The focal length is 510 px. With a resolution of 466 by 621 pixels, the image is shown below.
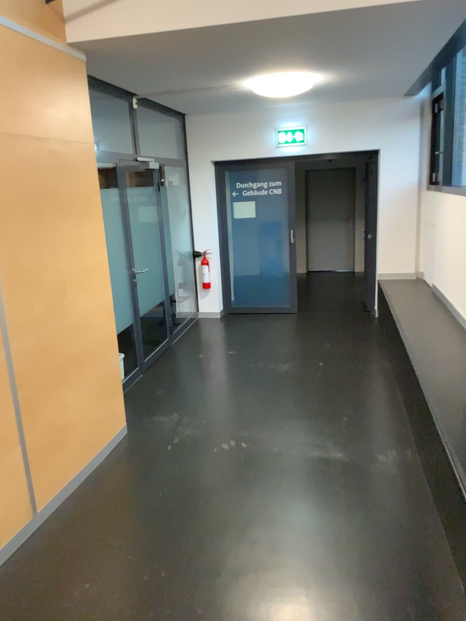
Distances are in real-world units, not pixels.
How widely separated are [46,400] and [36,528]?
2.10 feet

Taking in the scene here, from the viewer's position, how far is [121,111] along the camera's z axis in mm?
4598

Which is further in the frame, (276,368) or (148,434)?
(276,368)

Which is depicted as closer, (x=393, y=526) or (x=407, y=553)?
(x=407, y=553)

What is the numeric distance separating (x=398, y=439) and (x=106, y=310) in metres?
2.16

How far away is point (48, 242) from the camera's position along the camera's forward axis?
2.77 metres

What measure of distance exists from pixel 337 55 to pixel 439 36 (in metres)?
0.66

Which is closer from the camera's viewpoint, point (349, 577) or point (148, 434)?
point (349, 577)

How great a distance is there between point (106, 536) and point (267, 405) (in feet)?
6.04

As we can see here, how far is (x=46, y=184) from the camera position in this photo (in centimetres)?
272

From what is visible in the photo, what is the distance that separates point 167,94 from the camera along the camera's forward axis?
15.6 ft

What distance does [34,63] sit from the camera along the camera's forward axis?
103 inches

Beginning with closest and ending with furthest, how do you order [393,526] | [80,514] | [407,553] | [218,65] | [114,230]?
1. [407,553]
2. [393,526]
3. [80,514]
4. [218,65]
5. [114,230]

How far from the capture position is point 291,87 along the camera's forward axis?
176 inches

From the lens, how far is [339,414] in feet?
12.7

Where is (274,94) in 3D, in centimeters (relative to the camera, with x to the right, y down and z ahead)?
(39, -193, 473)

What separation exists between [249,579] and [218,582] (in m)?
0.13

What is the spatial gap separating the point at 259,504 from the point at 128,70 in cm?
308

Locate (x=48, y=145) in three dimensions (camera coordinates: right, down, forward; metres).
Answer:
(-0.98, -0.85, 2.74)

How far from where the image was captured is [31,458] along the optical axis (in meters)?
2.60

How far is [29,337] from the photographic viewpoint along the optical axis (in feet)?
8.53

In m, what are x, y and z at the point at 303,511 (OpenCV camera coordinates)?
(0.38, 1.10, 2.69)

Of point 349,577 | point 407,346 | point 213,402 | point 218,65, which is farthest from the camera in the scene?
point 213,402
